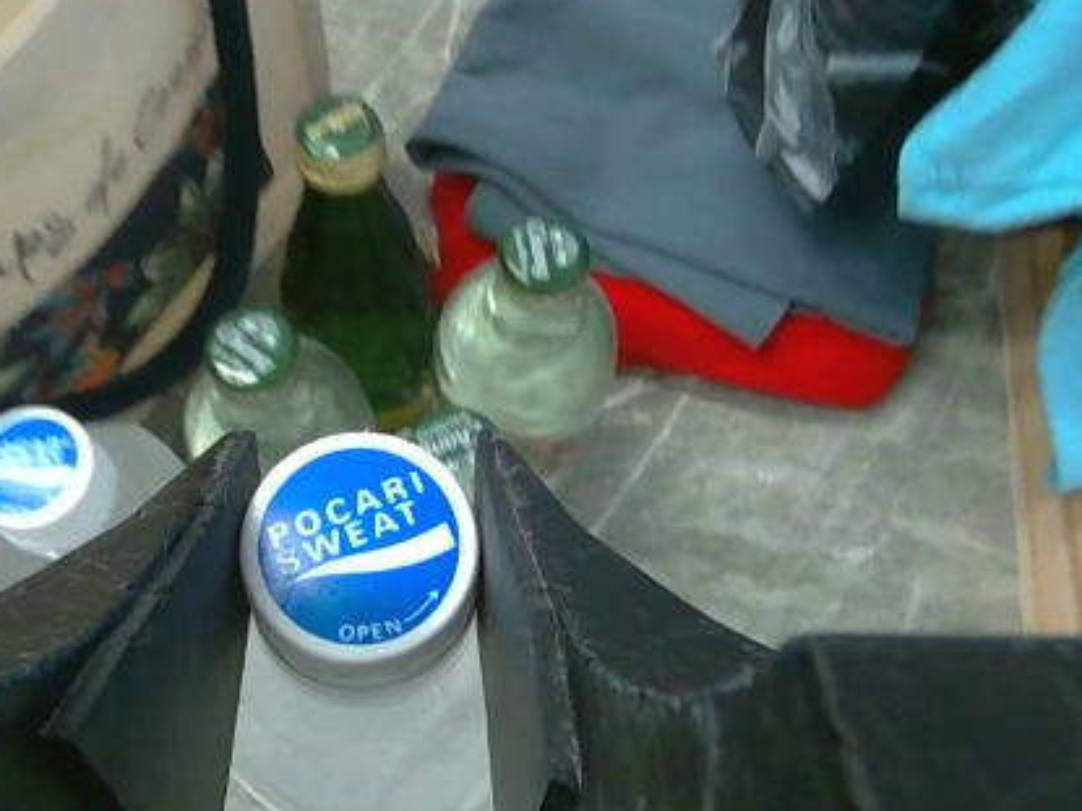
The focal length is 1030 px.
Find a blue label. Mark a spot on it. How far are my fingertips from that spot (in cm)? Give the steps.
Where the fingertips would meet: at (364, 463), depth ≈ 14.9 cm
Blue label: at (361, 538), depth ≈ 12.5 cm
Ahead = object depth − fingertip depth = 12.5 − 14.9 = -2.4 cm
Right of the fingertips ≈ 0.0 cm
Down from the fingertips ≈ 0.6 cm
Total distance = √(ahead² + right² + down²) = √((-2.4)² + 0.0² + 0.6²) = 2.5 cm
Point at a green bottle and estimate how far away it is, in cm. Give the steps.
Pixel: (355, 275)
Opposite edges: (285, 264), (428, 264)
Span in pixels = 428 − 285 = 143 px
Real span ≈ 5.1 cm
Depth = focal length × real span ÷ span in pixels = 1030 × 5.1 ÷ 143 = 36.7 cm
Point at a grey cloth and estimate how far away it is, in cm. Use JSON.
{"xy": [580, 105], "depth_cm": 48.7}
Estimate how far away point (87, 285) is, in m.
0.34
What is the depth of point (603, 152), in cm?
47.5
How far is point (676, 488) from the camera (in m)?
0.45
